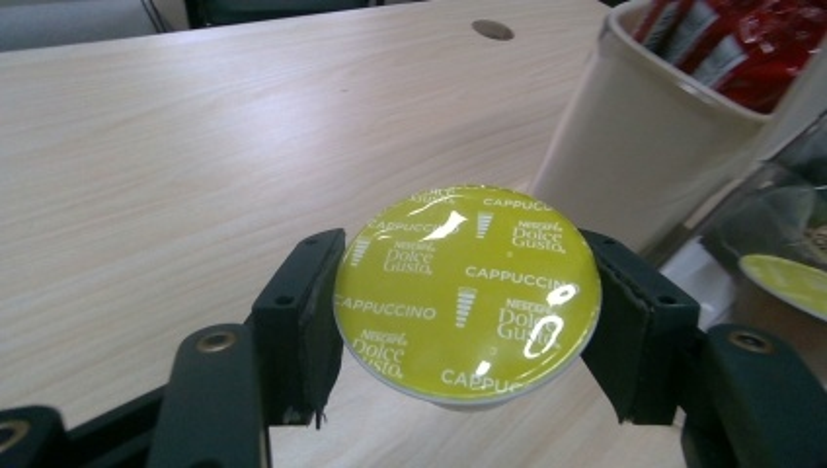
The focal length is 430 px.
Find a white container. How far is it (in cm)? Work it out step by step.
Pixel: (652, 141)
Edge pixels: (573, 98), (738, 172)
Size in the image = sqrt((738 - 573)**2 + (172 - 98)**2) = 181 px
True size ~ 6.9 cm
Distance from the camera = focal length * true size / size in the image = 430 * 6.9 / 181 = 16.4 cm
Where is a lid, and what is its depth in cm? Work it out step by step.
Pixel: (467, 299)
Edge pixels: (336, 295), (599, 295)
Size in the image = 599 - 336 = 263 px
True size ~ 4.9 cm
Distance from the camera = focal length * true size / size in the image = 430 * 4.9 / 263 = 8.0 cm
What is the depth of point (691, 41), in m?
0.149
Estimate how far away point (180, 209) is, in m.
0.242
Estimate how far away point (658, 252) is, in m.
0.194
